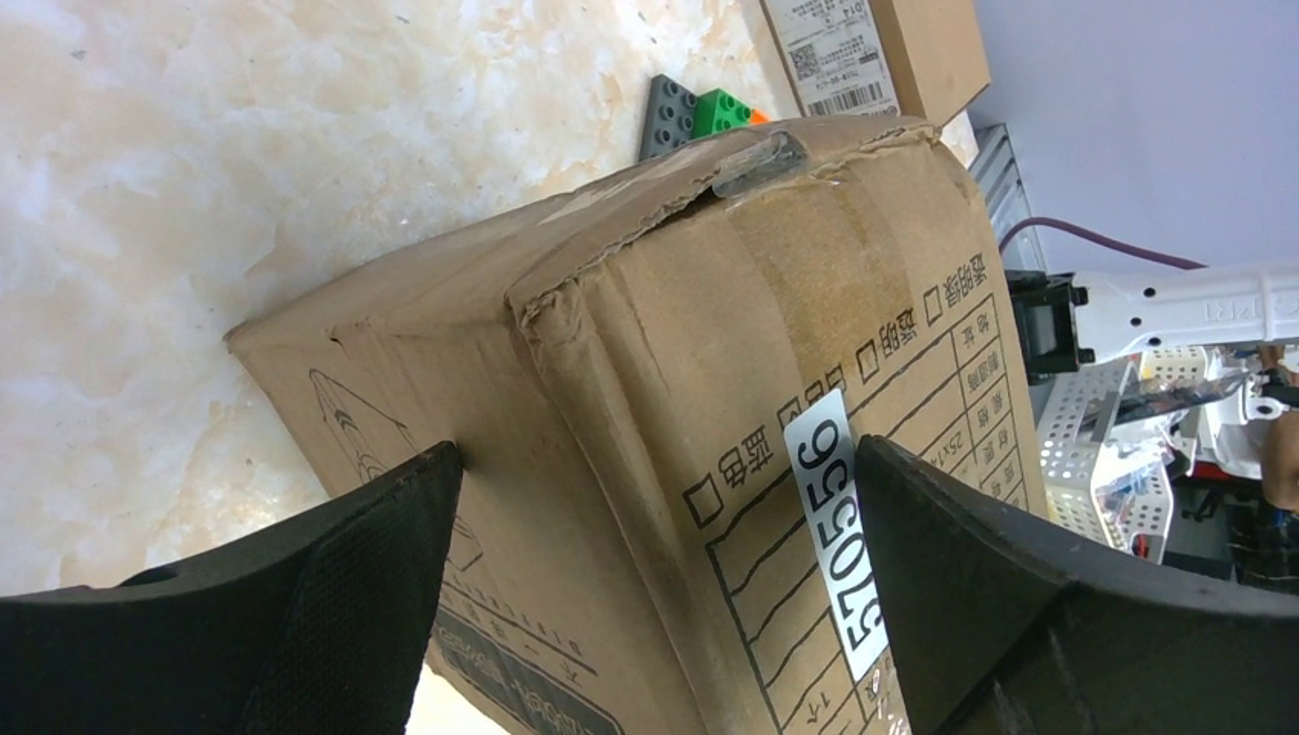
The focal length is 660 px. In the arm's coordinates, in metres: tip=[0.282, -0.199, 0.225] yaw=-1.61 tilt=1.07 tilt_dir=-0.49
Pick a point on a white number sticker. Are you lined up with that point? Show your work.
White number sticker: at (818, 435)
Going straight down, the gripper lands at: (660, 453)
Error right in the picture ≈ 0.019 m
Error up in the picture ≈ 0.005 m
Picture right, in the arm's axes = (cos(yaw), sin(yaw)) = (cos(-1.61), sin(-1.61)) = (-0.039, -0.999)
Picture up, in the arm's axes = (-sin(yaw), cos(yaw)) = (0.999, -0.039)
Move = error right · picture right + error up · picture up = 0.019 · (-0.039, -0.999) + 0.005 · (0.999, -0.039) = (0.004, -0.019) m
New position = tip + move = (0.282, -0.199) + (0.004, -0.019) = (0.286, -0.218) m
Length of the move = √(0.004² + (-0.019)²) = 0.019 m
Lined up (within 0.02 m)? 0.019 < 0.02, so yes
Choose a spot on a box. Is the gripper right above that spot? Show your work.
Box: at (881, 57)
Going straight down, the gripper lands at: (660, 453)
Error right in the picture ≈ 0.302 m
Error up in the picture ≈ 0.246 m
Picture right, in the arm's axes = (cos(yaw), sin(yaw)) = (cos(-1.61), sin(-1.61)) = (-0.039, -0.999)
Picture up, in the arm's axes = (-sin(yaw), cos(yaw)) = (0.999, -0.039)
Move = error right · picture right + error up · picture up = 0.302 · (-0.039, -0.999) + 0.246 · (0.999, -0.039) = (0.234, -0.311) m
New position = tip + move = (0.282, -0.199) + (0.234, -0.311) = (0.516, -0.510) m
Length of the move = √(0.234² + (-0.311)²) = 0.389 m
Lined up (within 0.02 m)? 0.389 ≥ 0.02, so no
